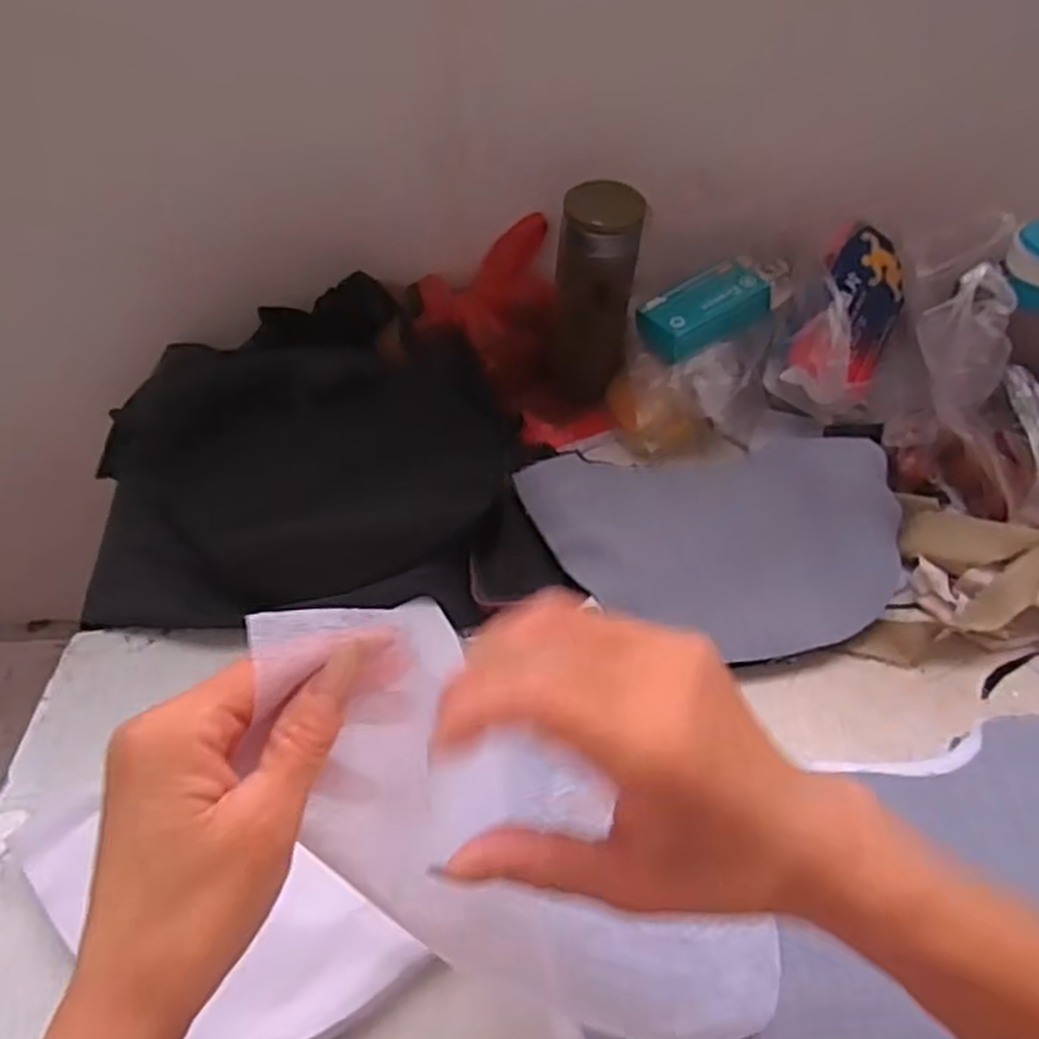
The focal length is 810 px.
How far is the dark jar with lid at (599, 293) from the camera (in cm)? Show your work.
Edges: (608, 180), (578, 408)
Actual size ≈ 19.6 cm
Size in pixels = √((608 - 578)² + (408 - 180)²) = 230 px
Distance from the camera = focal length · actual size / size in pixels = 810 · 19.6 / 230 = 69.0 cm
